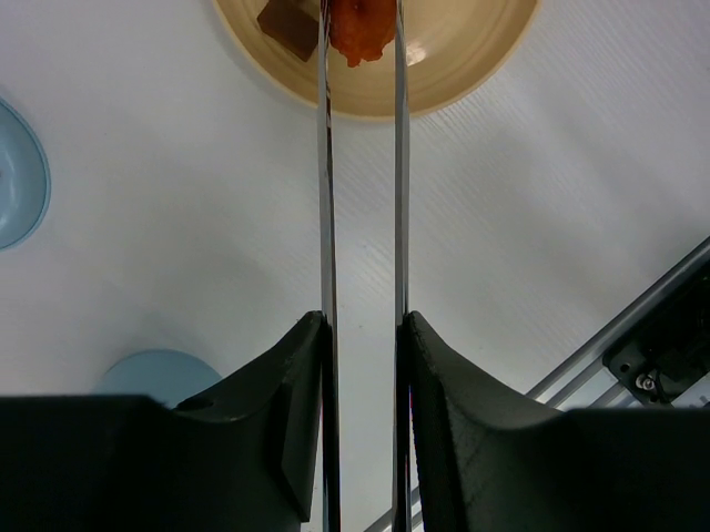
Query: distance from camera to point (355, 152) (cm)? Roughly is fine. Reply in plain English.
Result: I'd say 29 centimetres.
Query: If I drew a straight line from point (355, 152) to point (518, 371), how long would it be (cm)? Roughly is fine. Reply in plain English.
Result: About 21 centimetres.
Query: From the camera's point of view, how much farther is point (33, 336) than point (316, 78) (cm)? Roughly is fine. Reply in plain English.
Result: I'd say 4 centimetres.
